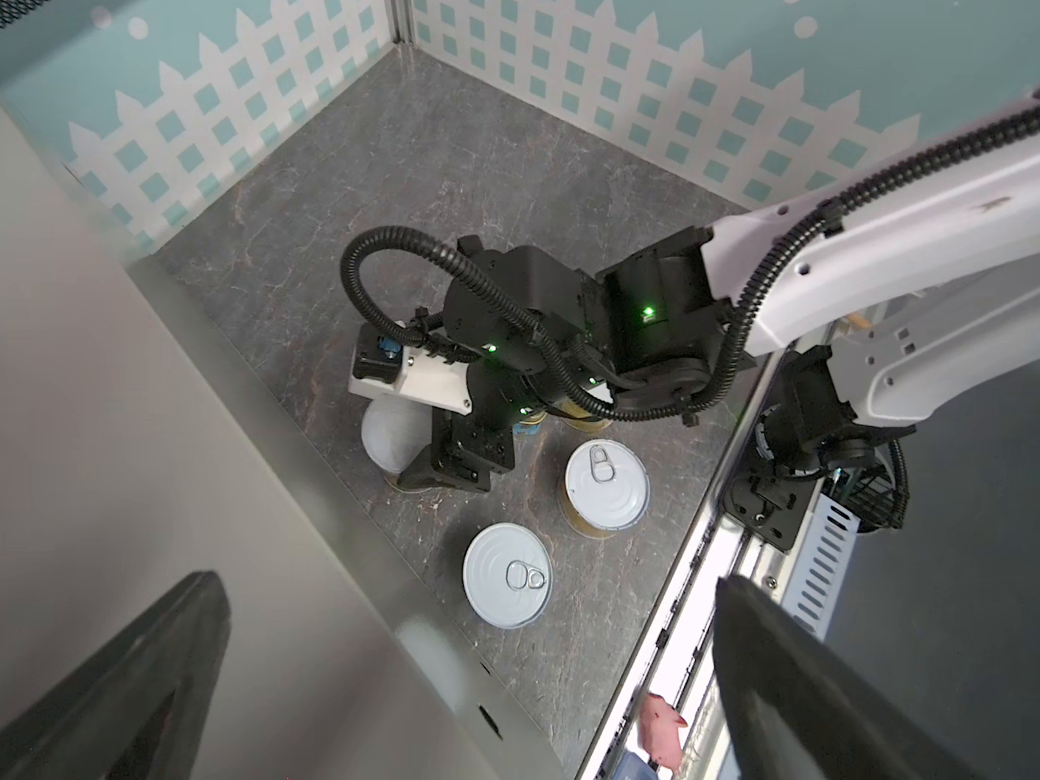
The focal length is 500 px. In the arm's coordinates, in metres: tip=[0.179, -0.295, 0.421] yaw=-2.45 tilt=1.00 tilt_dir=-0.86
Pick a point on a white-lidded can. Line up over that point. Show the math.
White-lidded can: pixel (506, 556)
Spot straight below the gripper: (475, 627)
Gap right in the image ≈ 0.028 m
Gap up in the image ≈ 0.048 m
Image right, in the arm's axes = (cos(yaw), sin(yaw)) = (cos(-2.45), sin(-2.45)) = (-0.770, -0.638)
Image up, in the arm's axes = (-sin(yaw), cos(yaw)) = (0.638, -0.770)
Move = gap right × image right + gap up × image up = 0.028 × (-0.770, -0.638) + 0.048 × (0.638, -0.770) = (0.009, -0.055) m
Goal = tip + move = (0.179, -0.295) + (0.009, -0.055) = (0.188, -0.350) m
Length of the move = √(0.009² + (-0.055)²) = 0.056 m
Lined up to begin with (within 0.02 m)? 0.056 ≥ 0.02, so no
